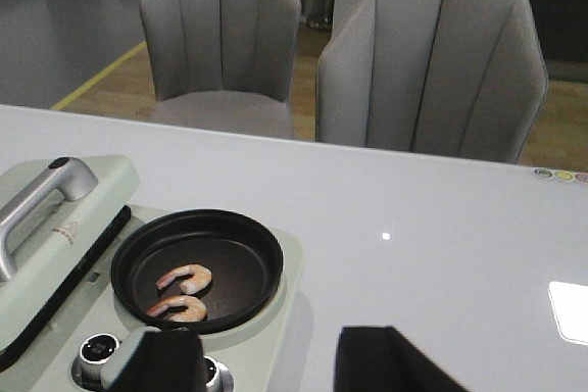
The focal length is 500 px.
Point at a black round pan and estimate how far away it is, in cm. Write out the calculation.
Pixel: (224, 241)
Opposite edges: (113, 260), (278, 279)
Span in pixels = sqrt((278 - 113)**2 + (279 - 260)**2) = 166 px
Real span ~ 16.3 cm
Depth = focal length * real span / span in pixels = 500 * 16.3 / 166 = 49.1 cm
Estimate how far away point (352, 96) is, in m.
1.184
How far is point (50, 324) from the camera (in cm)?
44.7
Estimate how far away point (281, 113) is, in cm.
160.3
